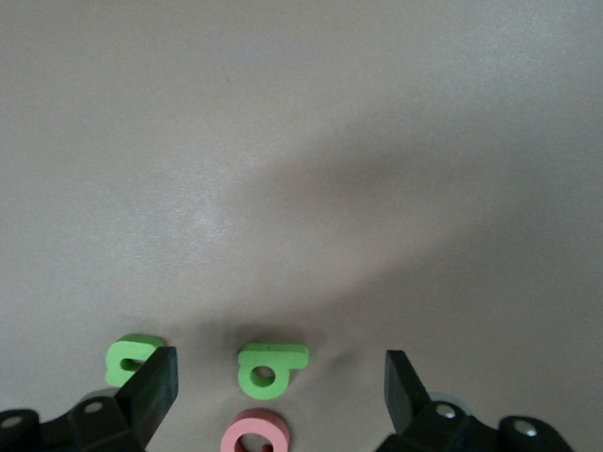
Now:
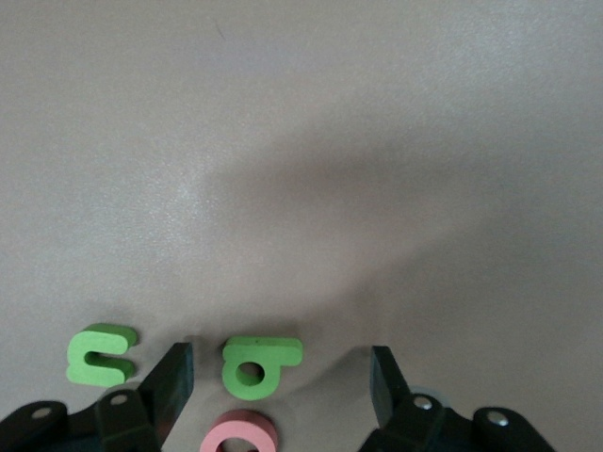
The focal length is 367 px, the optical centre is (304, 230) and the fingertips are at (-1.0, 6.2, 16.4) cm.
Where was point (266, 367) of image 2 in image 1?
[276, 370]
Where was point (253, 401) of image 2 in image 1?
[267, 401]
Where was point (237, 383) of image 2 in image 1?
[252, 385]
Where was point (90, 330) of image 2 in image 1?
[125, 340]
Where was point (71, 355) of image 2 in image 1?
[108, 362]
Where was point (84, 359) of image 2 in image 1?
[120, 365]
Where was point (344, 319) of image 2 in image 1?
[354, 323]
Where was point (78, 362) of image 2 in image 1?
[115, 367]
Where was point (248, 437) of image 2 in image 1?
[263, 433]
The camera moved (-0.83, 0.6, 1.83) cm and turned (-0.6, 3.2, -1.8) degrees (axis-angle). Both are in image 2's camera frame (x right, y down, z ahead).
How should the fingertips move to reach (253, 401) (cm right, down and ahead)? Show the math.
Same point in image 1: (267, 401)
Lens distortion: small
Corrected for the turn = (267, 401) rotated by (0.6, -3.2, 1.8) degrees = (241, 396)
Shift in x = 241 - 253 = -12 px
Pixels from centre = 241 - 304 = -63 px
Depth = (focal length * move right - pixels from centre * move ahead) / shift = (367 * (-0.83) - (-63) * 1.83) / (-12) = (-304.61 - (-115.29)) / (-12) = -189.32 / (-12) = 15.8 cm
Right of the camera = (x - centre x) * depth / focal length = (253 - 304) * 15.8 / 367 = -2.2 cm
Down from the camera = (y - centre y) * depth / focal length = (401 - 230) * 15.8 / 367 = 7.4 cm
From the fingertips = (right, down, depth) - fingertips = (-2.2, 7.4, 15.8) - (-1.0, 6.2, 16.4) = (-1.2, 1.2, -0.6) cm
Between the fingers? maybe
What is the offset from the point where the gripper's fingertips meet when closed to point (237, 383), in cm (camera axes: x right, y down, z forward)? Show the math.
Same point in image 1: (252, 385)
Lens distortion: small
Corrected for the turn = (252, 385) rotated by (0.6, -3.2, 1.8) degrees = (226, 380)
Shift in x = 226 - 237 = -11 px
Pixels from centre = 226 - 304 = -78 px
Depth = (focal length * move right - pixels from centre * move ahead) / shift = (367 * (-0.83) - (-78) * 1.83) / (-11) = (-304.61 - (-142.74)) / (-11) = -161.87 / (-11) = 14.7 cm
Right of the camera = (x - centre x) * depth / focal length = (237 - 304) * 14.7 / 367 = -2.7 cm
Down from the camera = (y - centre y) * depth / focal length = (383 - 230) * 14.7 / 367 = 6.1 cm
From the fingertips = (right, down, depth) - fingertips = (-2.7, 6.1, 14.7) - (-1.0, 6.2, 16.4) = (-1.7, -0.1, -1.7) cm
Between the fingers? yes
